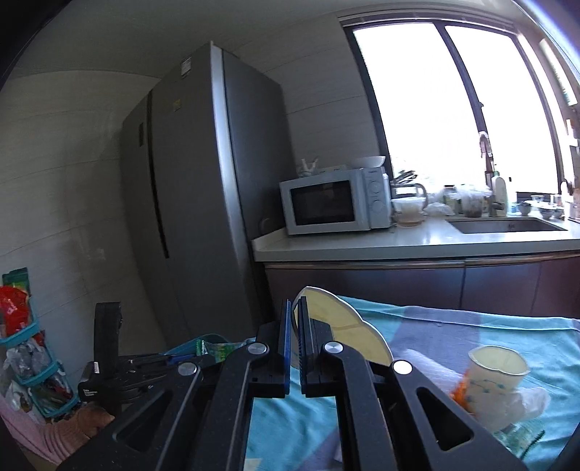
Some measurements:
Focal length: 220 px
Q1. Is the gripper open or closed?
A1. The gripper appears to be slightly open.

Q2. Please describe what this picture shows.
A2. The picture shows a kitchen viewed past a dark gripper, with a tall refrigerator, a microwave on a counter beneath a bright window, and a table with a blue patterned covering in the foreground.

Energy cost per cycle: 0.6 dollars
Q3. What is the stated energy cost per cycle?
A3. The stated energy cost per cycle is 0.6 dollars.

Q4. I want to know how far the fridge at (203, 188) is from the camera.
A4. I'd estimate 80.5 centimeters.

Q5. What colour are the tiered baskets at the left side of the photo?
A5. Turquoise blue

